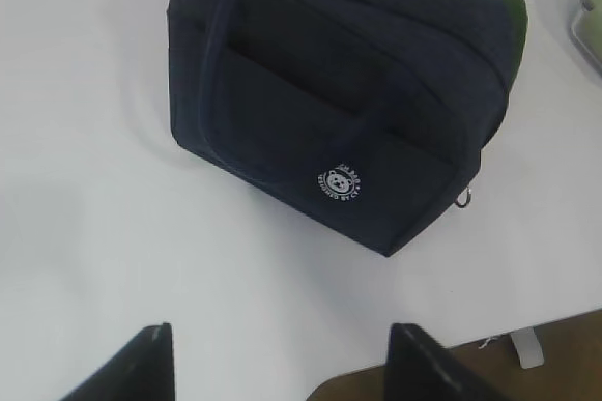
**Question:** To point my fingers straight at the bag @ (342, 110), up or down in my image? Answer in a sentence.
**Answer:** Camera frame says up.

**Question:** sideways offset the bag vs gripper
Use centimeters. Tell me briefly.
**Answer:** Looks like 4.3 cm right.

**Question:** If I'm looking through this camera, how far away is the bag (centimeters)? Answer in a sentence.
**Answer:** I'd say 34.0 cm.

